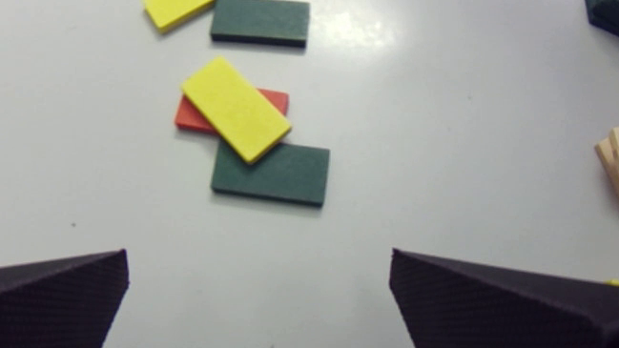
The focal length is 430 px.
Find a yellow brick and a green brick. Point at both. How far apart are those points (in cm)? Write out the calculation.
Yellow brick: at (238, 111), depth ≈ 16.0 cm
Green brick: at (285, 177), depth ≈ 15.8 cm
Offset across the image ≈ 3.0 cm
Depth offset = 16.0 − 15.8 = 0.2 cm
Straight-line distance = √(offset across the image² + depth offset²) = √(3.0² + 0.2²) = 3.0 cm
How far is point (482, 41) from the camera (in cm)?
17.6
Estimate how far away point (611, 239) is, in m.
0.140
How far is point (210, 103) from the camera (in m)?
0.162
